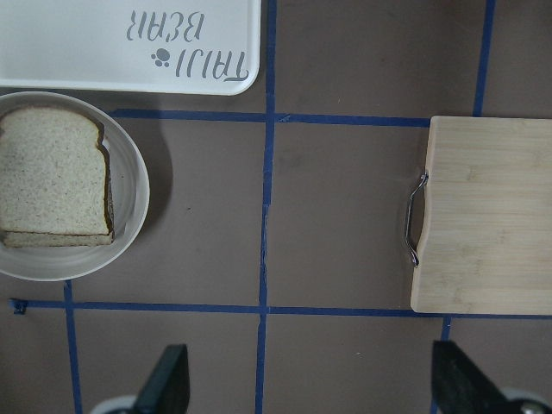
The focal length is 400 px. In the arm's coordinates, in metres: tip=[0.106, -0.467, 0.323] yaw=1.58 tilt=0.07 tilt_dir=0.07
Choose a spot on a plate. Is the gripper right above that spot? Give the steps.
Plate: pixel (33, 263)
Going straight down, the gripper lands at: (287, 212)
Gap right in the picture ≈ -0.305 m
Gap up in the picture ≈ -0.055 m
Picture right, in the arm's axes = (cos(yaw), sin(yaw)) = (cos(1.58), sin(1.58)) = (-0.009, 1.000)
Picture up, in the arm's axes = (-sin(yaw), cos(yaw)) = (-1.000, -0.009)
Move = gap right × picture right + gap up × picture up = -0.305 × (-0.009, 1.000) + (-0.055) × (-1.000, -0.009) = (0.058, -0.305) m
Goal = tip + move = (0.106, -0.467) + (0.058, -0.305) = (0.164, -0.772) m
Distance to move = √(0.058² + (-0.305)²) = 0.310 m
Lined up (within 0.02 m)? 0.310 ≥ 0.02, so no
